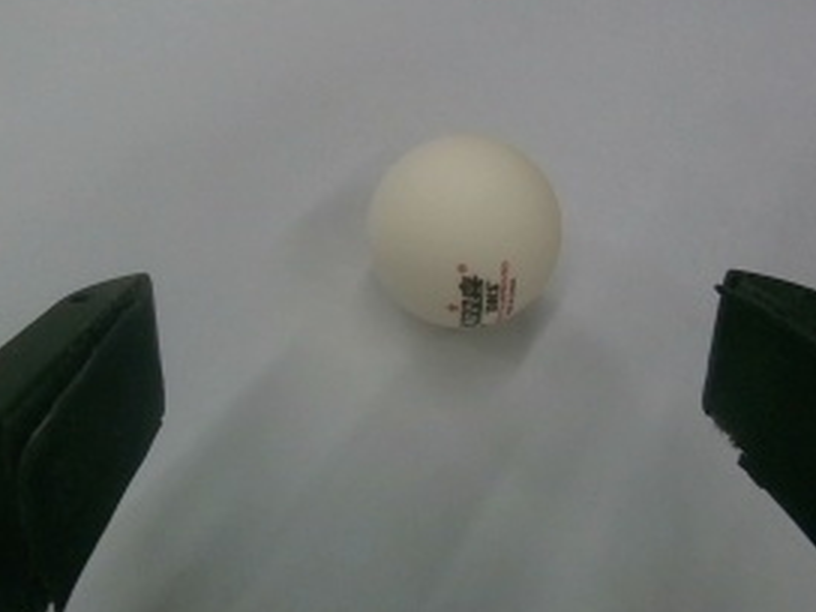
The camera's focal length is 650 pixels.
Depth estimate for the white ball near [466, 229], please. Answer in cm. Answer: 11.9 cm
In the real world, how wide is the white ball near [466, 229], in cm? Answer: 3.8 cm
